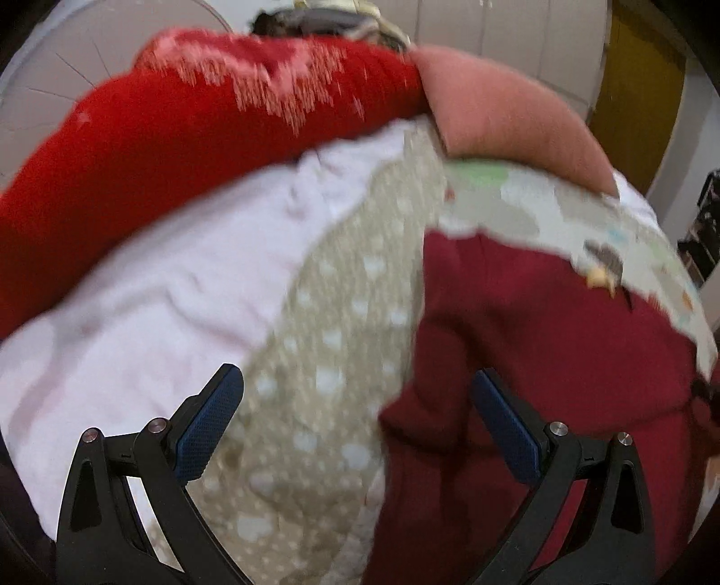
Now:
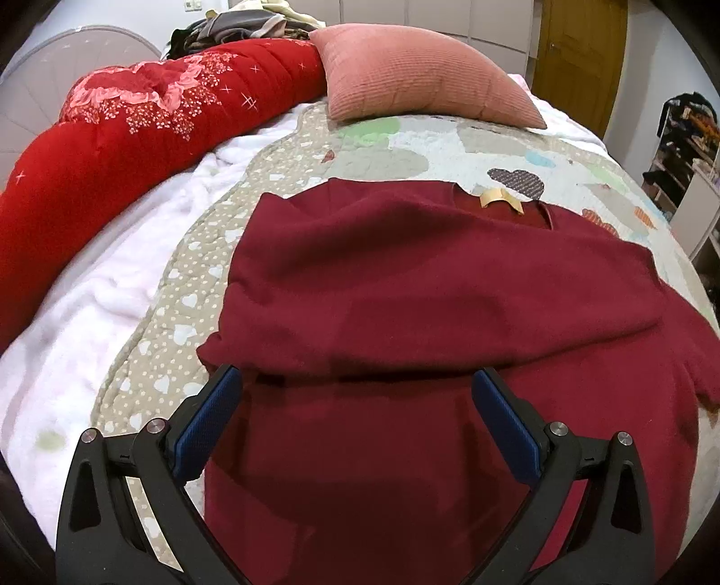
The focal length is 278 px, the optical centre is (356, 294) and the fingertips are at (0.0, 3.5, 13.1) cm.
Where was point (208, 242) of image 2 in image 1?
[344, 266]
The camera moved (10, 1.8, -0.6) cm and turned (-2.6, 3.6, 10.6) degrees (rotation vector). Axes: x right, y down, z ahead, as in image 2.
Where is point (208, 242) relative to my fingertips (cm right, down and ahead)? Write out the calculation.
Same point in image 1: (344, 266)
Lens distortion: too large to triangulate
Depth ~ 21.1 cm
Right of the camera ~ -12.7 cm
Down from the camera ~ -4.4 cm
Offset = (right, down, depth) - fingertips = (-12.7, -4.4, 21.1) - (0.0, 3.5, 13.1) = (-12.7, -7.9, 8.0) cm
Between the fingers? no
